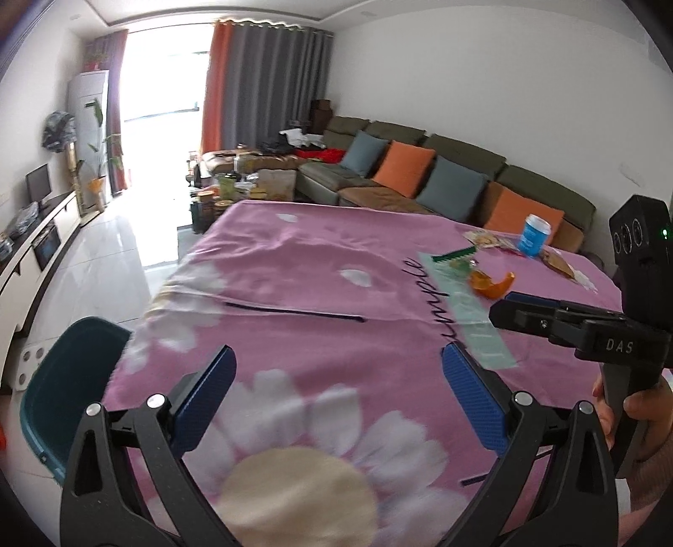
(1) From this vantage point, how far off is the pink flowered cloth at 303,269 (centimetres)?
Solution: About 26.8 centimetres.
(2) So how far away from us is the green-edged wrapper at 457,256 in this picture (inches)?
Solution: Roughly 11.5 inches.
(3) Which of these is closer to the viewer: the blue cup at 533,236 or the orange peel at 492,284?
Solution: The orange peel is nearer the lens.
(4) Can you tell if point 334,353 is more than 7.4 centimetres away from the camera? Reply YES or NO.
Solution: YES
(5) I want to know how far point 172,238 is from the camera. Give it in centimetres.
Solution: 170.2 centimetres or so.
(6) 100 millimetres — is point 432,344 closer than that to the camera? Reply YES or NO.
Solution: NO
